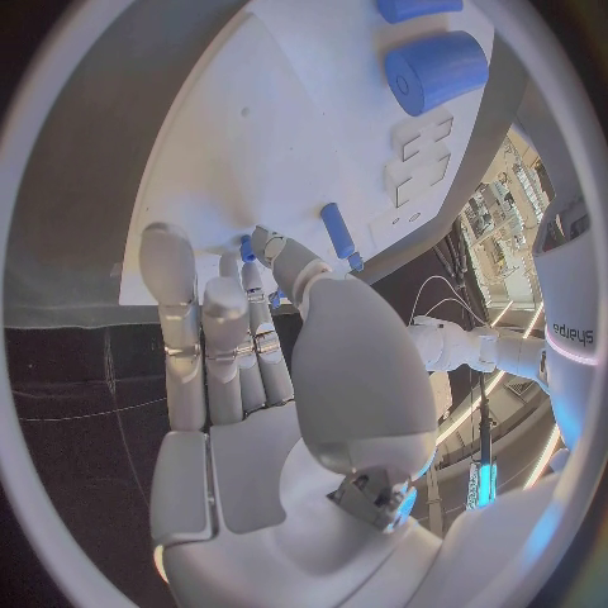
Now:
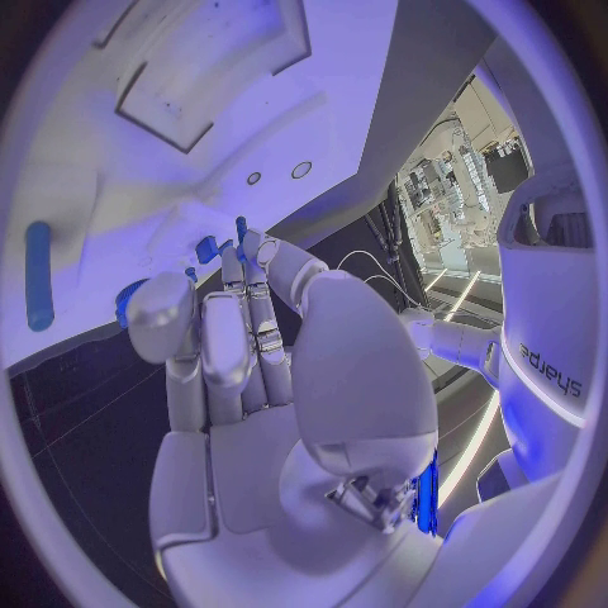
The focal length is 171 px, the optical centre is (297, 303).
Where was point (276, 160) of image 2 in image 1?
[406, 211]
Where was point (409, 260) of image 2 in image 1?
[474, 290]
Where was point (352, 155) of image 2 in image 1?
[437, 204]
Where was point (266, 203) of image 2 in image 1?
[389, 235]
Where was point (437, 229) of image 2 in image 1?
[501, 258]
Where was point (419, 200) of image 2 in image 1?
[481, 227]
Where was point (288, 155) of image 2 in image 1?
[411, 208]
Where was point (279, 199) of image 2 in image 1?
[395, 233]
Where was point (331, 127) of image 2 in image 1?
[431, 193]
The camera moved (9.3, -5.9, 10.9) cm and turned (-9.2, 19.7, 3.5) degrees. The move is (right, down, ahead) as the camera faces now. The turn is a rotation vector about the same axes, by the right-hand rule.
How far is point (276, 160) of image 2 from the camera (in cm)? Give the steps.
In image 1: (406, 211)
Lens distortion: too large to triangulate
Depth by eye ≈ 11.9 cm
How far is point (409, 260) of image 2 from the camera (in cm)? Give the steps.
In image 1: (474, 290)
Lens distortion: too large to triangulate
Depth by eye ≈ 135.8 cm
